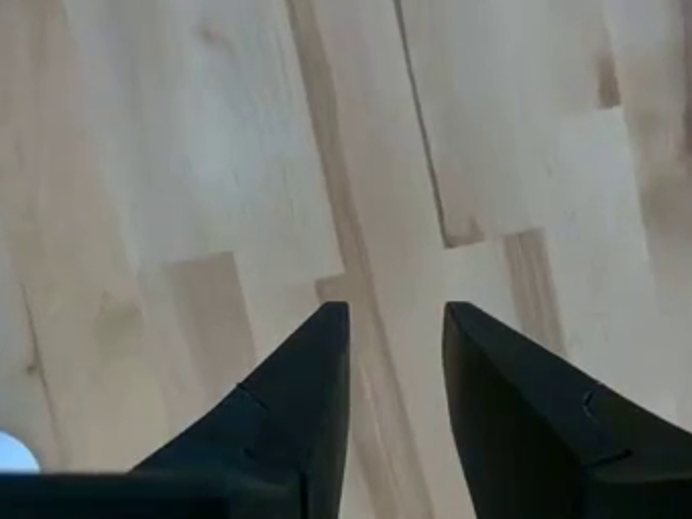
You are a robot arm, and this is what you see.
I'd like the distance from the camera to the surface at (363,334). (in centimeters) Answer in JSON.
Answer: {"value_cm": 28.7}
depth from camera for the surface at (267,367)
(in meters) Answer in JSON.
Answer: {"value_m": 0.078}
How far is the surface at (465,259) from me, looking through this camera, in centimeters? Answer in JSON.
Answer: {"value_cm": 28.5}
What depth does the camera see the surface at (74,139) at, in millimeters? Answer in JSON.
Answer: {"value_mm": 269}
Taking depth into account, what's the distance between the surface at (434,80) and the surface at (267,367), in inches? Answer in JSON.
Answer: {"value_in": 8.7}
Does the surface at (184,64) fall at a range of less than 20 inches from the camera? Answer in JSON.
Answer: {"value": true}
